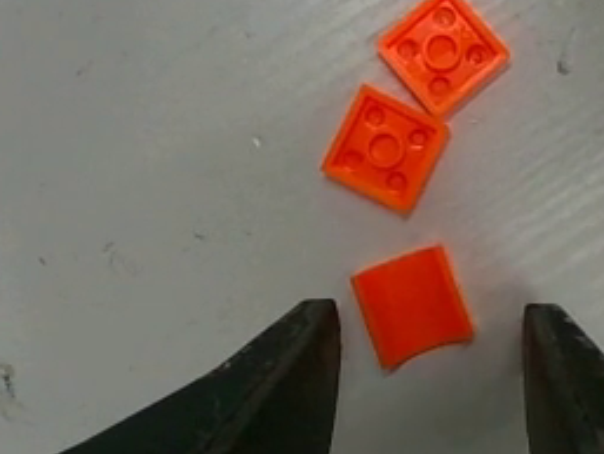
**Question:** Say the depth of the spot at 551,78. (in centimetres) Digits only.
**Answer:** 14.8

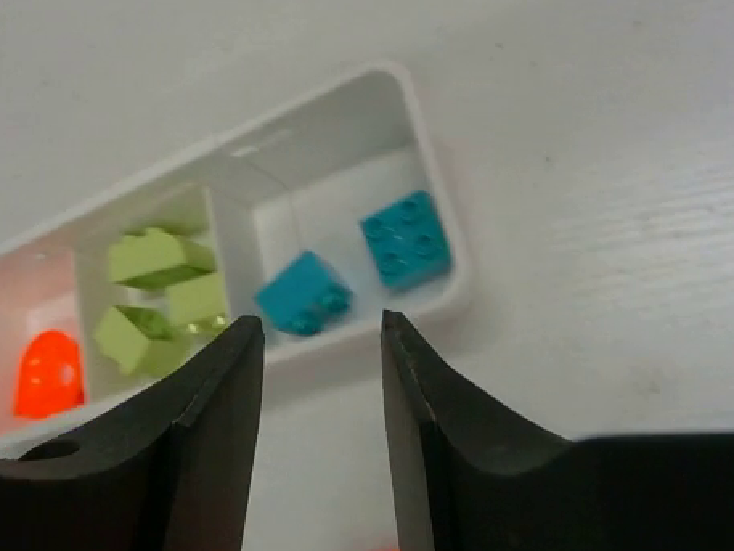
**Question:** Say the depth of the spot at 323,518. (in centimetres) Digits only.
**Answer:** 28.3

